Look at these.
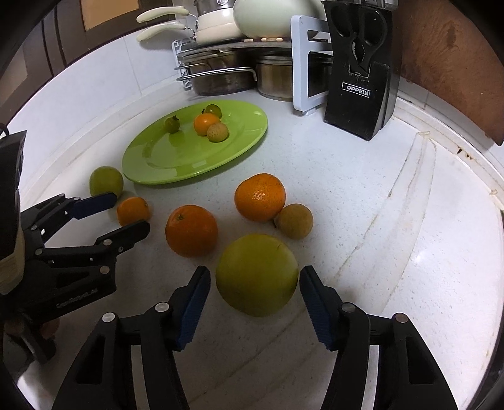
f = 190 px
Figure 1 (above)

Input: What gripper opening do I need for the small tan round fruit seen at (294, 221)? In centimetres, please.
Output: 2.7 centimeters
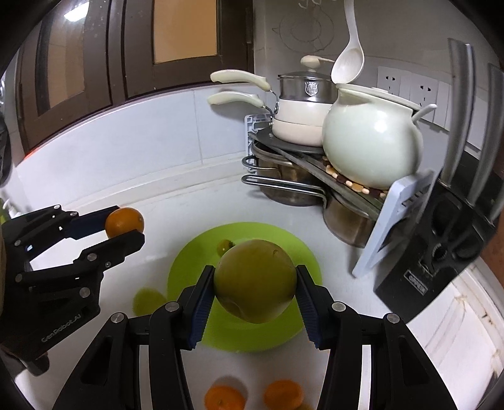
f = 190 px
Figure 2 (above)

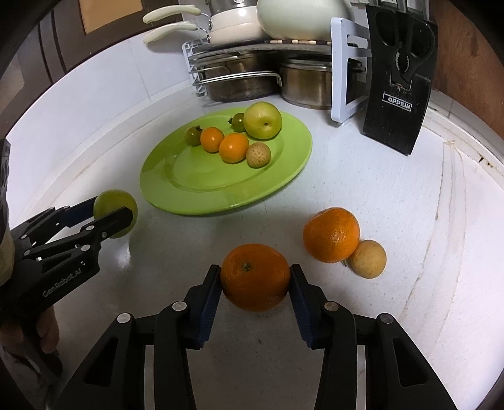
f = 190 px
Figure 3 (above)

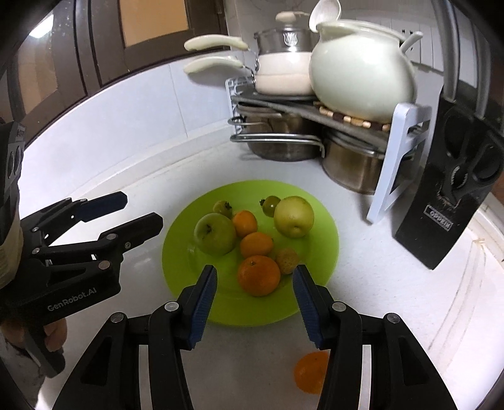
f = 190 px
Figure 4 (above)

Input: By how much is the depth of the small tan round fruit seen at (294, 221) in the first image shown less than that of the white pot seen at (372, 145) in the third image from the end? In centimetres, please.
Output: 4.3 centimeters
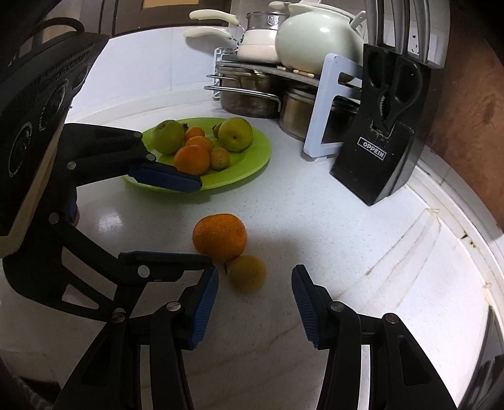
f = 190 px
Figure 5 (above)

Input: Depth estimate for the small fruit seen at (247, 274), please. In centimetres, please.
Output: 12.6 centimeters
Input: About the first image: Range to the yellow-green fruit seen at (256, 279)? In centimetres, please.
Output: 9.4 centimeters
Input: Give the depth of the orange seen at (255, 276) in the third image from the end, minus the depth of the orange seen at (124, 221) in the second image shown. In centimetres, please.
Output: -3.0 centimeters
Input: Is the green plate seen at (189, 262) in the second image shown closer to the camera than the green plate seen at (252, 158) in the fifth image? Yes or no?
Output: No
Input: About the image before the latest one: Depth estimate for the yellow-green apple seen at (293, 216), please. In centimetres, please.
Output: 21.4 centimeters
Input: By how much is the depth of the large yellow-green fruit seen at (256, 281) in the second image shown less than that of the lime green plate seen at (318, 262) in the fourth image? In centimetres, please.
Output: 10.9 centimeters
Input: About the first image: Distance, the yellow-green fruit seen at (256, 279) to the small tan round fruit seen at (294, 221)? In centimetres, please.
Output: 6.1 centimeters
